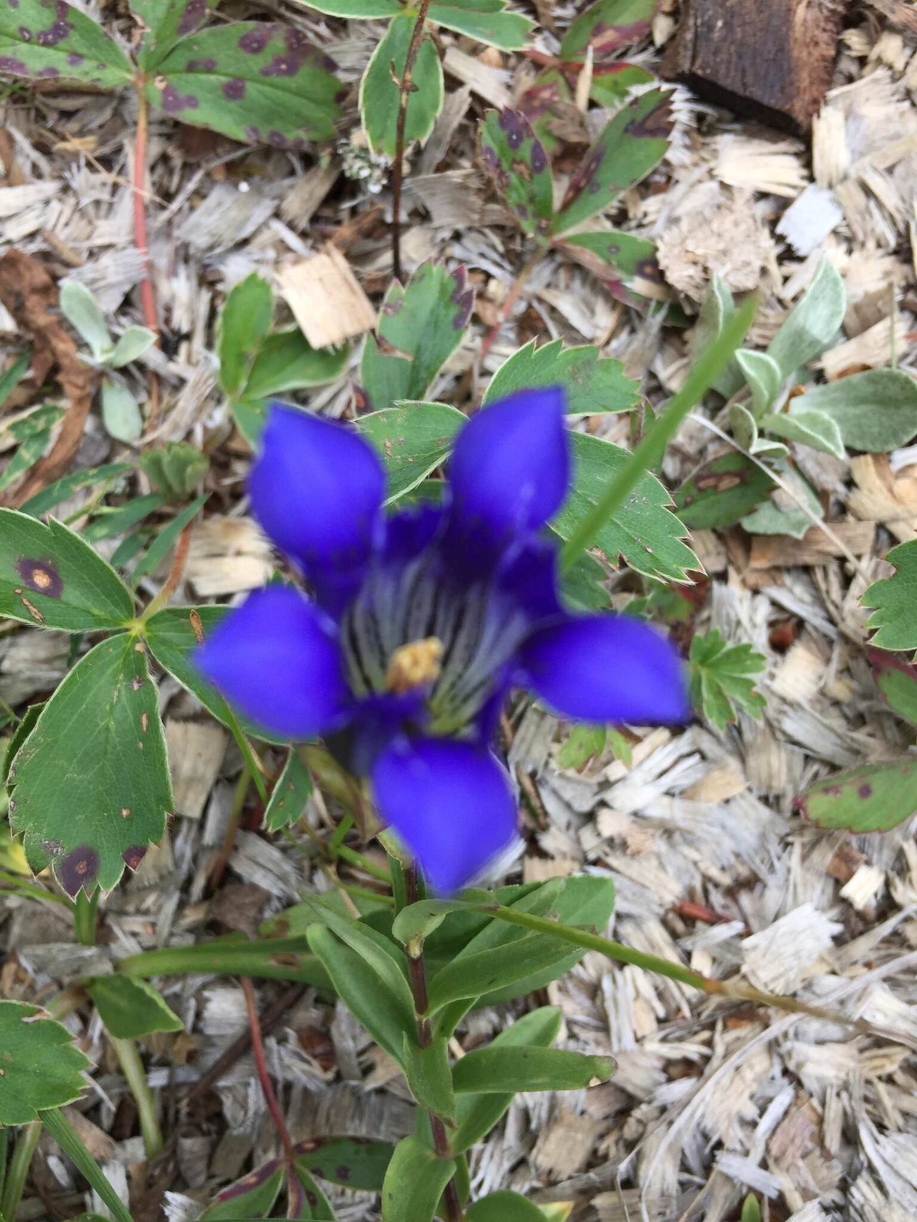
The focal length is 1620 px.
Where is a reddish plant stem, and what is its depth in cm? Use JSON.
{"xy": [141, 209], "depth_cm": 28.7}
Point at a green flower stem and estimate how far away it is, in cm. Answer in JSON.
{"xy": [665, 966], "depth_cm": 17.5}
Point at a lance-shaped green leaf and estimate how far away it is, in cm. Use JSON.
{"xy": [93, 771], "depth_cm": 22.9}
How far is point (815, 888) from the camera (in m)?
0.27
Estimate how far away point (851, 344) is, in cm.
28.9
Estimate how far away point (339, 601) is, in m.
0.17
